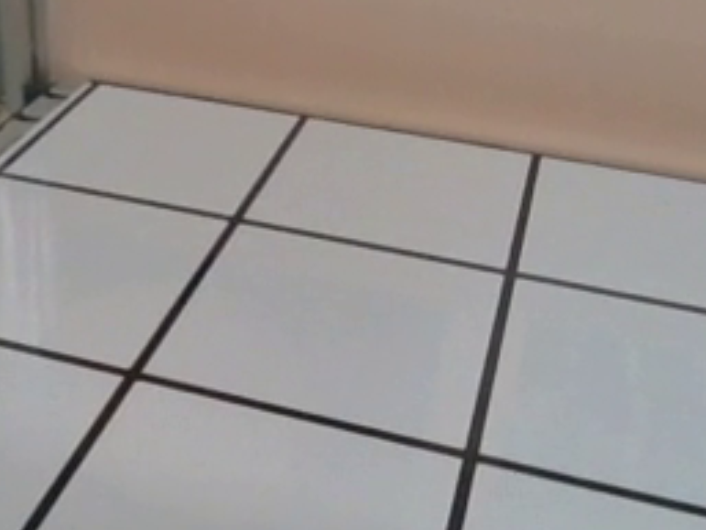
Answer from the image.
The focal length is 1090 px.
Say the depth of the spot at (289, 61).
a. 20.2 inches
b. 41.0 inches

a

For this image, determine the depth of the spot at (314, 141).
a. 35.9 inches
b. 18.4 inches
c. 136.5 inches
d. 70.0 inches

b

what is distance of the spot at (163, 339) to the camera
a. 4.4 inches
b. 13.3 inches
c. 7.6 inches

b

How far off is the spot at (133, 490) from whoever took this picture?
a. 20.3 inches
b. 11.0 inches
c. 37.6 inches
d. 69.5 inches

b

